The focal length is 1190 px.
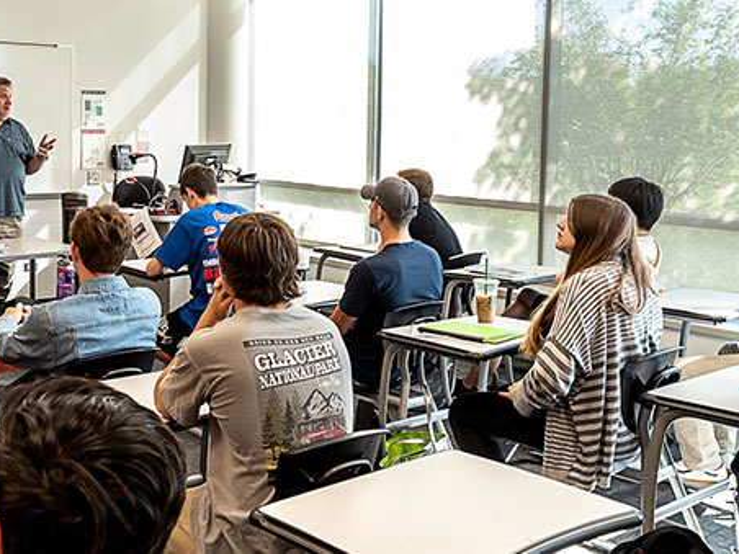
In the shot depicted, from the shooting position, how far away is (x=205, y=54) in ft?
28.4

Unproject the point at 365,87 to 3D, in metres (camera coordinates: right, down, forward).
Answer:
(-0.03, -1.27, 7.96)

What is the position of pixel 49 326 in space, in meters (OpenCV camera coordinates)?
(-0.93, 0.14, 3.41)

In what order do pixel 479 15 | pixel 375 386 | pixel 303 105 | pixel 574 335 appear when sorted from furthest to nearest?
pixel 303 105
pixel 479 15
pixel 375 386
pixel 574 335

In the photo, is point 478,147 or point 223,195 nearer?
point 478,147

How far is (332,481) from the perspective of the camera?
2484mm

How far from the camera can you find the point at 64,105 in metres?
7.83

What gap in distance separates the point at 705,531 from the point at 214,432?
6.40 ft

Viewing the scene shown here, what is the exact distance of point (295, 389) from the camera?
274cm

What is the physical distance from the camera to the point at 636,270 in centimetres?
348

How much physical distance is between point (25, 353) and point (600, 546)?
1801mm

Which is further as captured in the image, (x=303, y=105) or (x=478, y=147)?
(x=303, y=105)

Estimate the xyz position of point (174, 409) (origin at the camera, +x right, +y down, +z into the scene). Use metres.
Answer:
(-0.45, 0.30, 2.69)

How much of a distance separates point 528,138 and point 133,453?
5.95 meters

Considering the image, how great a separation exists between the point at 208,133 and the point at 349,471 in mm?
6528

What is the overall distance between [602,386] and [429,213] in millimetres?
2378

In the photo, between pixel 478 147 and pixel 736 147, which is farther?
pixel 478 147

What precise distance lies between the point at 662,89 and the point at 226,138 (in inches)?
143

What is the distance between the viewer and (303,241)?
27.9 feet

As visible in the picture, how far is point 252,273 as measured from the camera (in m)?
2.79

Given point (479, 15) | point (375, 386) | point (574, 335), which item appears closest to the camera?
point (574, 335)

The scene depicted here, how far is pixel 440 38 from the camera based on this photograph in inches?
291

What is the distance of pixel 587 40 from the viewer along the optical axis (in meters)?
6.45
